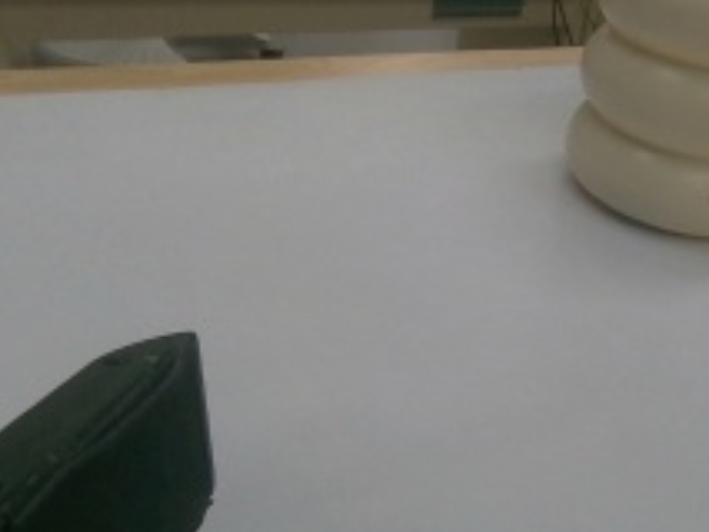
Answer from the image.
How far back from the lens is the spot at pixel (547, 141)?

Around 13.7 inches

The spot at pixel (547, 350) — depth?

Around 8.5 inches

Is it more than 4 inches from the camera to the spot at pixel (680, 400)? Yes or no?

Yes

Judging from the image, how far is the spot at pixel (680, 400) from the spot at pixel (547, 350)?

Around 1.6 inches

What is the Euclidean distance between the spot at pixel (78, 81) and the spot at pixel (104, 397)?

Around 15.3 inches

